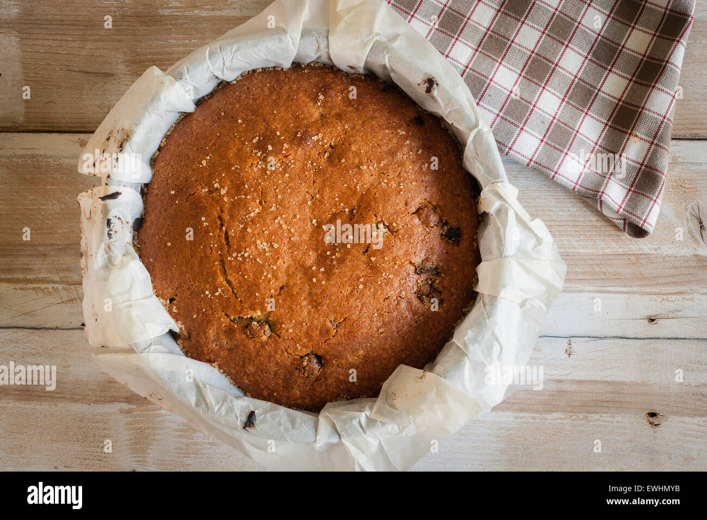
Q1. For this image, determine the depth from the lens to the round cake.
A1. 42.7 cm

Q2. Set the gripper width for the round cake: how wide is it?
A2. 21.5 cm

